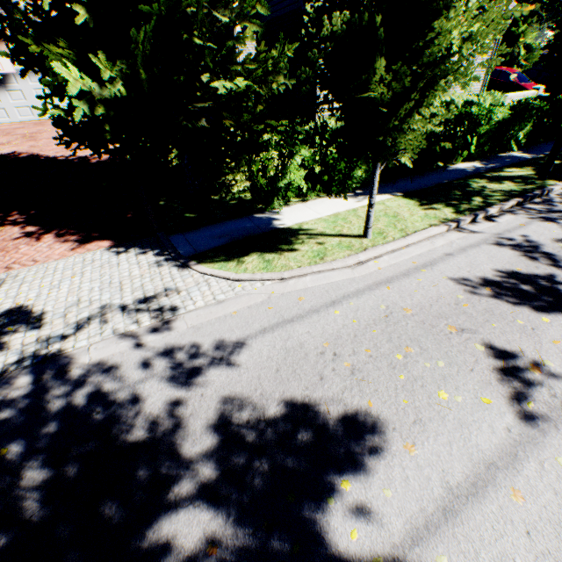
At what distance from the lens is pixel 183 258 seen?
5891 millimetres

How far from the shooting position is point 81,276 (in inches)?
222

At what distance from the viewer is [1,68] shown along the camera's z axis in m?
17.6

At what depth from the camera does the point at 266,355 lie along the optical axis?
383 cm

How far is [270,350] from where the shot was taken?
3.89m

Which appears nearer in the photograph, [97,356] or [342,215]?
[97,356]

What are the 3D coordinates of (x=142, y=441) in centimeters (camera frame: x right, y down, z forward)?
(-147, 170, 299)

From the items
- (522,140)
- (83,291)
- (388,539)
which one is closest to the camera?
(388,539)

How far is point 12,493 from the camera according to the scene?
104 inches

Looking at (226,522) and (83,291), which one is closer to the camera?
(226,522)

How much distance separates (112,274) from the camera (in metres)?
5.61

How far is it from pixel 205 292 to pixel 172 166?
7.72 metres

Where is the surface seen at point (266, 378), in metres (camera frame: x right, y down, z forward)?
(-0.18, 1.22, 3.54)

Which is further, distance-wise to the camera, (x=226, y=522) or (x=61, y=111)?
(x=61, y=111)

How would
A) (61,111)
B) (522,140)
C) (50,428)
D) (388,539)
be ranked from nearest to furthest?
(388,539) < (50,428) < (61,111) < (522,140)

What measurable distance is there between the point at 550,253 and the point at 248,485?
267 inches

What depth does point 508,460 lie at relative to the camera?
2.68m

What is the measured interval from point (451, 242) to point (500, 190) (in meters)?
3.84

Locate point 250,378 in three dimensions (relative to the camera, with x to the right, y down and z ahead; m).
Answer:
(-0.38, 1.23, 3.55)

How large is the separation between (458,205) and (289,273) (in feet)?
17.7

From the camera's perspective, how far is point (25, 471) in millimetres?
2793

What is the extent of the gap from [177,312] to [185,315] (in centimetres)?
18

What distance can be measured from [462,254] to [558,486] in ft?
13.7
